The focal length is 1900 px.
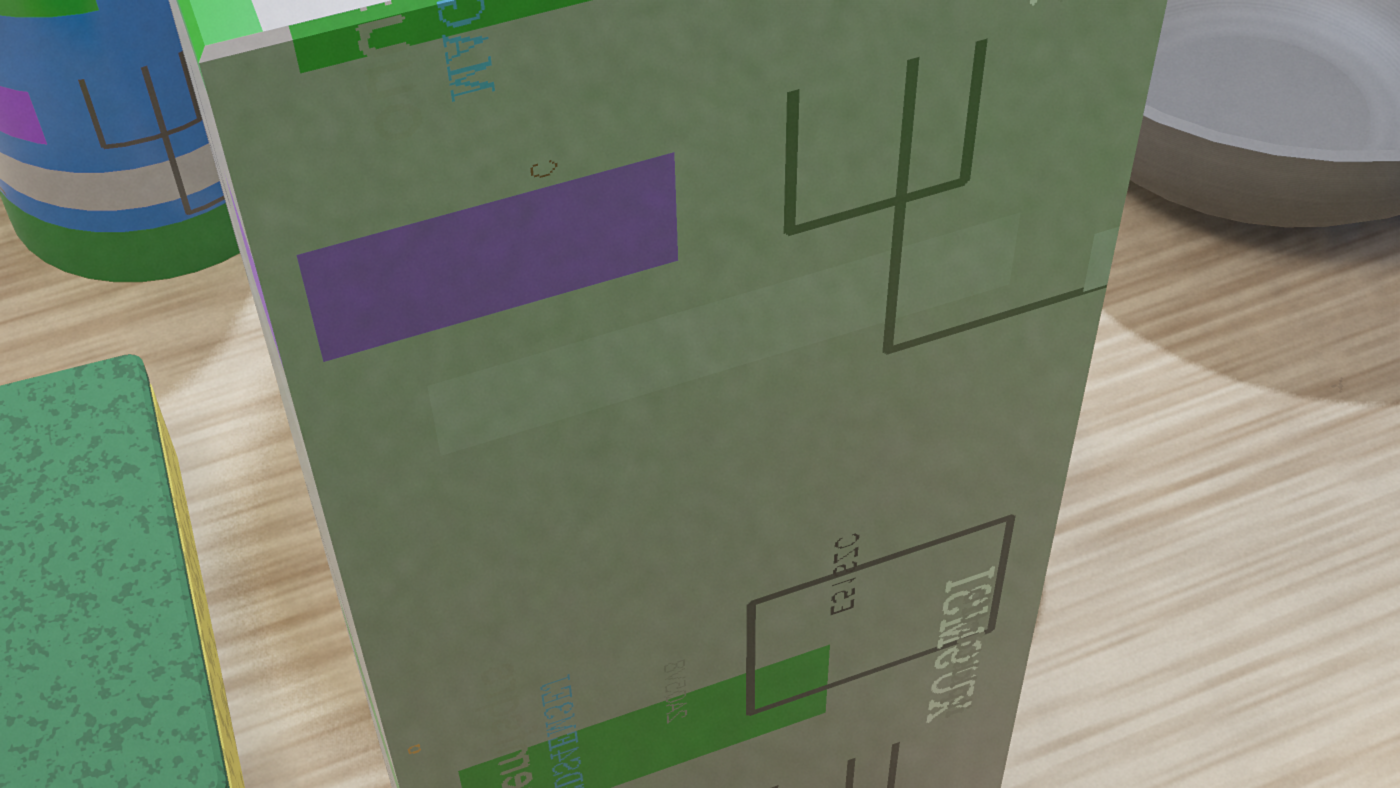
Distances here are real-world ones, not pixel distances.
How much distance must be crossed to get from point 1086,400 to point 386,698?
0.20 meters

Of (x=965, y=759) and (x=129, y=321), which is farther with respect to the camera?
(x=129, y=321)

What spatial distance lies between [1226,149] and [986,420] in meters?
0.16

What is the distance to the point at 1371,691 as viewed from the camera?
0.33 meters

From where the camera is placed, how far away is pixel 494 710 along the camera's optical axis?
22.0 cm

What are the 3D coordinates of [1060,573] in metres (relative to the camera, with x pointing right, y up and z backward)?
(0.066, -0.033, -0.348)

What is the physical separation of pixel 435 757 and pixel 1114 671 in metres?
0.15

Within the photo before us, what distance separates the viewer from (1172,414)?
37.2 cm

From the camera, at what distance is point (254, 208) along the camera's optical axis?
15.3cm

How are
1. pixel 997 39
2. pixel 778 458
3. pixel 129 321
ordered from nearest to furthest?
pixel 997 39, pixel 778 458, pixel 129 321

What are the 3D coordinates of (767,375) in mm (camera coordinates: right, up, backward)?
(7, 2, -194)

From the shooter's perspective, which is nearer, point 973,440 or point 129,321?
point 973,440

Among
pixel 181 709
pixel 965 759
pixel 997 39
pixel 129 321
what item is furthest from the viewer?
pixel 129 321

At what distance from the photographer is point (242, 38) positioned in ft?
0.47

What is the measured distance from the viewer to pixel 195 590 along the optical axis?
1.069ft

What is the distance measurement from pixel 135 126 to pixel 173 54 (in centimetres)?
1.7

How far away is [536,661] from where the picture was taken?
21.6 centimetres

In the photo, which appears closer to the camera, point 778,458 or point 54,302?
point 778,458

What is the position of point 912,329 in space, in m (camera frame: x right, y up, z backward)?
(0.022, 0.007, -0.197)

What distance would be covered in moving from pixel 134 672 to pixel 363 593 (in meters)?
0.12

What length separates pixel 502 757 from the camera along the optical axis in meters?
0.23

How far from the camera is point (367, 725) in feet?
1.08

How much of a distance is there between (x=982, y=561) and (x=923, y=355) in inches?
1.77
